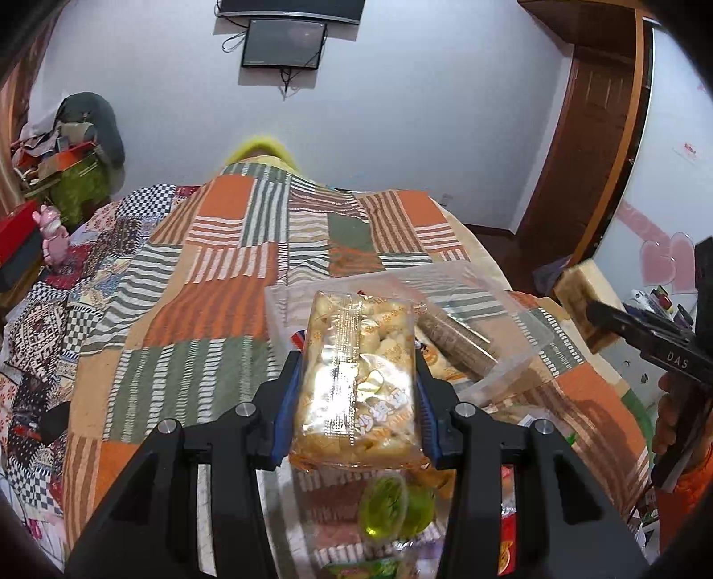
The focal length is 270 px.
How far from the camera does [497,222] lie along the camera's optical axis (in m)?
2.148

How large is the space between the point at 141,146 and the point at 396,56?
1.521 metres

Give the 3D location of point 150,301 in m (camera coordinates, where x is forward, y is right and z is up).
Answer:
(0.348, -0.333, -0.022)

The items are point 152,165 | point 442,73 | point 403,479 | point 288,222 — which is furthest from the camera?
point 442,73

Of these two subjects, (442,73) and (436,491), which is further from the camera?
(442,73)

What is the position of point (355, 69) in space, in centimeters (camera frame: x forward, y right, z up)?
(113.7, -0.9, 118.4)

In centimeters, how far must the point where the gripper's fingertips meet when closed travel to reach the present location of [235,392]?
15.7

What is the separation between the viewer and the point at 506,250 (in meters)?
2.025

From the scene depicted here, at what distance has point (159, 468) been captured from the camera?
0.146 ft

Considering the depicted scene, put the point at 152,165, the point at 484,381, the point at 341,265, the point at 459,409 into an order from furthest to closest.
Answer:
the point at 152,165 > the point at 341,265 > the point at 484,381 > the point at 459,409

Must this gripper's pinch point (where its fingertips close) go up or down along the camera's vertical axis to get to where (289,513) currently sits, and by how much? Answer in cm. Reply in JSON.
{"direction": "down", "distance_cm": 13.5}

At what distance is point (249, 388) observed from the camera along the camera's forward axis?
9.18 inches

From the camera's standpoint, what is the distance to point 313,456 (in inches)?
3.02

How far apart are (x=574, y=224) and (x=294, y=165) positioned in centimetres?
196.4

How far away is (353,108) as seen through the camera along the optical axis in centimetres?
129.6

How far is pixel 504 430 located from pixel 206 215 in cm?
64.3

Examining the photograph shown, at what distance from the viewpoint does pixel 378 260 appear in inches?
22.06

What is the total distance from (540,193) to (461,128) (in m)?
0.913

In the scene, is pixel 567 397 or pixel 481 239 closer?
pixel 567 397

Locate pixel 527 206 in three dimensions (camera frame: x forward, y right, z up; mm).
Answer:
(1956, 1469, 704)

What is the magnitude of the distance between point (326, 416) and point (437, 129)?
1831 mm

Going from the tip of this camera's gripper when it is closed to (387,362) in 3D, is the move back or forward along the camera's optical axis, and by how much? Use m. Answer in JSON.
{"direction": "back", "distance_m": 0.031}

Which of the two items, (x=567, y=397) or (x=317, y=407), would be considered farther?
(x=567, y=397)

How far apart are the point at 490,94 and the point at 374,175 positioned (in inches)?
40.82

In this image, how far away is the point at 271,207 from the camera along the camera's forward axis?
0.591 m

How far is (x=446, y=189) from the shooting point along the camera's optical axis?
5.943 feet

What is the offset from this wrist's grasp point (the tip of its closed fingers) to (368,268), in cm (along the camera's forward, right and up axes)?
(39.3, 2.2, 7.3)
